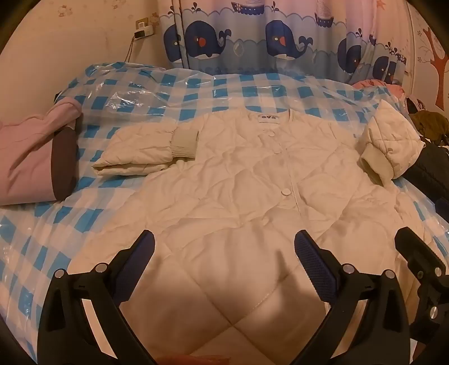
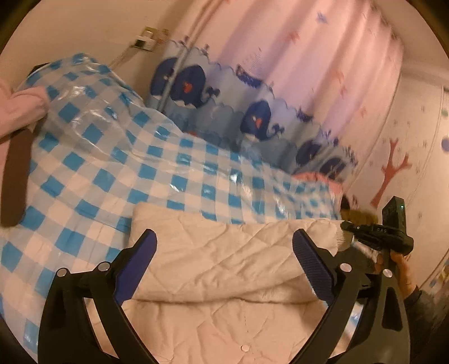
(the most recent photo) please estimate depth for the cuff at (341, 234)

284 mm.

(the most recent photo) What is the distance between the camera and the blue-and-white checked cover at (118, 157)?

Approximately 457 mm.

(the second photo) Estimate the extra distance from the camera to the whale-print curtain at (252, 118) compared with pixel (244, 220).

Approximately 232 mm.

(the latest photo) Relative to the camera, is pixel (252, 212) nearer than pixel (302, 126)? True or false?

true

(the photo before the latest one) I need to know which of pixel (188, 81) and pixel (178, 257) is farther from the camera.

Pixel (188, 81) is further away.

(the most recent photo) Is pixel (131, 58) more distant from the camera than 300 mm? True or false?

true

